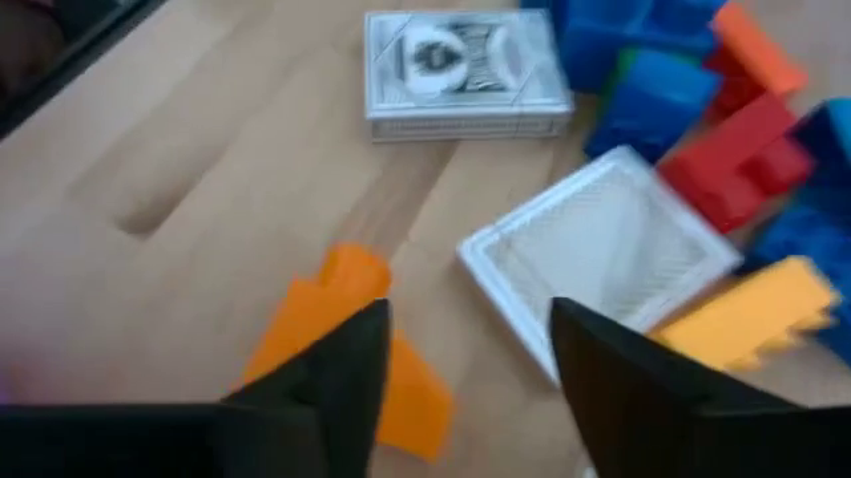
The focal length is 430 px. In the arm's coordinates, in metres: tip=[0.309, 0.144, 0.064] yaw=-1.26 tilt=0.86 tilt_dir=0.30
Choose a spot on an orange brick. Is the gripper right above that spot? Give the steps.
Orange brick: at (309, 319)
Spot straight below the gripper: (451, 371)
Gap right in the image ≈ -0.048 m
Gap up in the image ≈ 0.009 m
Image right, in the arm's axes = (cos(yaw), sin(yaw)) = (cos(-1.26), sin(-1.26)) = (0.306, -0.952)
Image up, in the arm's axes = (-sin(yaw), cos(yaw)) = (0.952, 0.306)
Move = gap right × image right + gap up × image up = -0.048 × (0.306, -0.952) + 0.009 × (0.952, 0.306) = (-0.006, 0.048) m
New position = tip + move = (0.309, 0.144) + (-0.006, 0.048) = (0.303, 0.192) m
Distance to move = √((-0.006)² + 0.048²) = 0.048 m
Lined up (within 0.02 m)? 0.048 ≥ 0.02, so no
